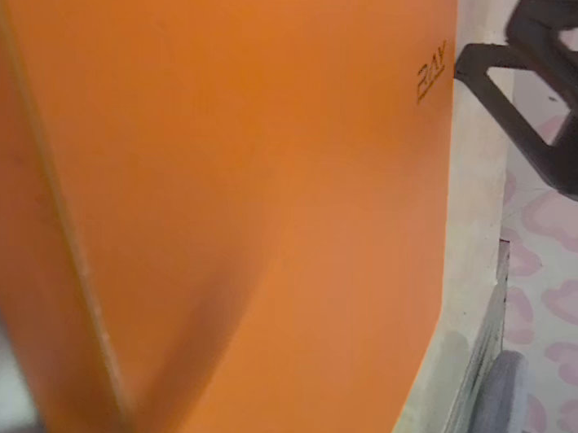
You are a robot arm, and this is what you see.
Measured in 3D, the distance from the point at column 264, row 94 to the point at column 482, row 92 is 0.192 meters.
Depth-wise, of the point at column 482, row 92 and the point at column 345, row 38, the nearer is the point at column 345, row 38.
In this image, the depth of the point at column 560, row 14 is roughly 0.186 meters.
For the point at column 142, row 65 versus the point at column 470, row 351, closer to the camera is the point at column 142, row 65.
